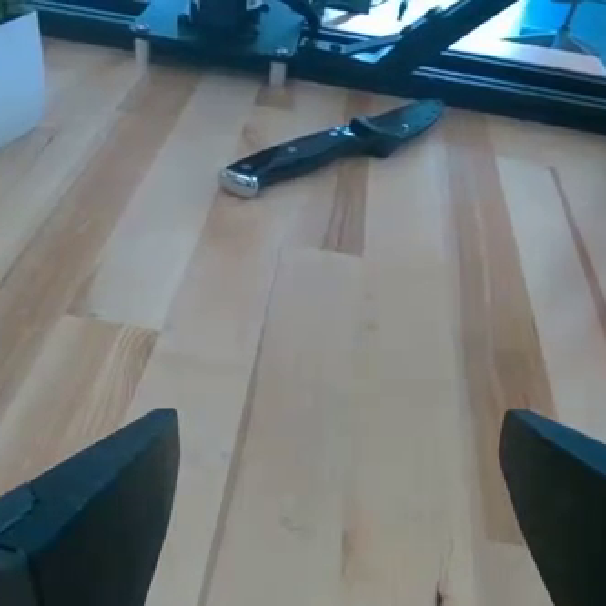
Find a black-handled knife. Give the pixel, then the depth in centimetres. (330, 148), 37.8 cm
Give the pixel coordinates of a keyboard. The camera can't see the keyboard from here.
